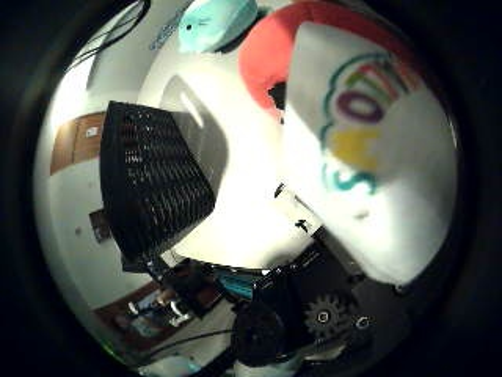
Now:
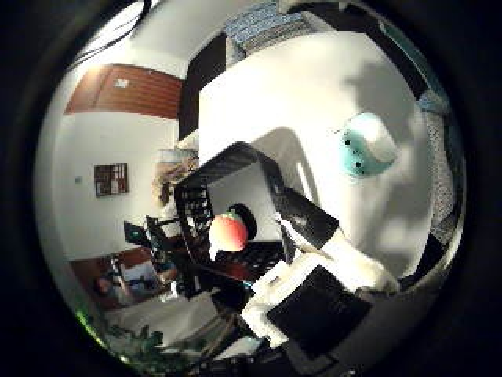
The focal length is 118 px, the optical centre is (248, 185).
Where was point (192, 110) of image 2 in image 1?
hidden
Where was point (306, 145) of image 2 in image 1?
[184, 74]
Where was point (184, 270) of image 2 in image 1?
[178, 289]
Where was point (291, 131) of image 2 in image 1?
[174, 77]
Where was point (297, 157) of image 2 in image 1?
[179, 91]
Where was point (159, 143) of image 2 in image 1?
hidden
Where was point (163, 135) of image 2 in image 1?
hidden
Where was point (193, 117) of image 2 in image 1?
hidden
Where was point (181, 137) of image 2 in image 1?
hidden
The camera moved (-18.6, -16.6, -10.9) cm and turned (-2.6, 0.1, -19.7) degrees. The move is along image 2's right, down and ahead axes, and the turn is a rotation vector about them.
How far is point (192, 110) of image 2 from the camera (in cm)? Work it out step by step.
In image 1: hidden, so can't triangulate
Estimated depth ≈ 200.0 cm
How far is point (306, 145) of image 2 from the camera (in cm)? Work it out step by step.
In image 1: (184, 74)
Lens distortion: too large to triangulate
Estimated depth ≈ 25.8 cm
